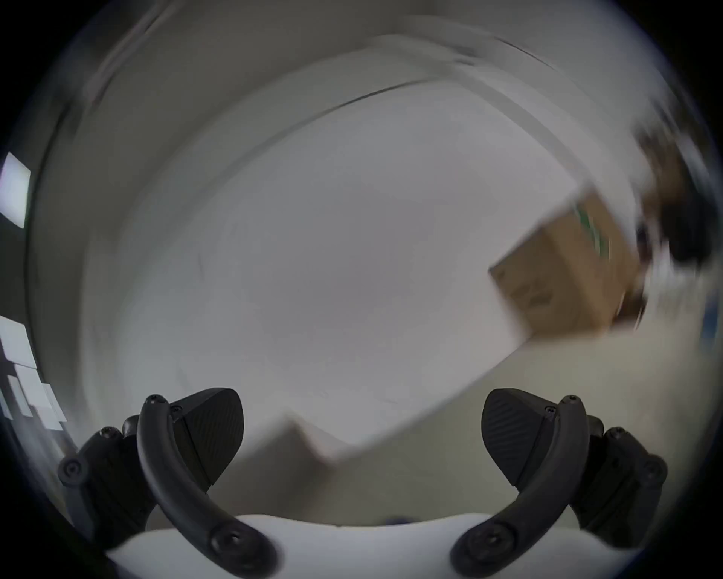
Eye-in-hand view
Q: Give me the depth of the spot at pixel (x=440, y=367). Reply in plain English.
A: The spot at pixel (x=440, y=367) appears at a camera distance of 110.5 cm.
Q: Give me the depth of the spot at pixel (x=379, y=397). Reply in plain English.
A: The spot at pixel (x=379, y=397) appears at a camera distance of 114.9 cm.
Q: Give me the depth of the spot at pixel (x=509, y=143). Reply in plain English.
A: The spot at pixel (x=509, y=143) appears at a camera distance of 124.8 cm.
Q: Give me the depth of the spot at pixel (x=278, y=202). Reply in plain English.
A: The spot at pixel (x=278, y=202) appears at a camera distance of 157.9 cm.
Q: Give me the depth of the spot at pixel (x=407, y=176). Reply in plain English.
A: The spot at pixel (x=407, y=176) appears at a camera distance of 137.3 cm.
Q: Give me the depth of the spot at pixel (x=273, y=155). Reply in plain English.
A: The spot at pixel (x=273, y=155) appears at a camera distance of 173.6 cm.
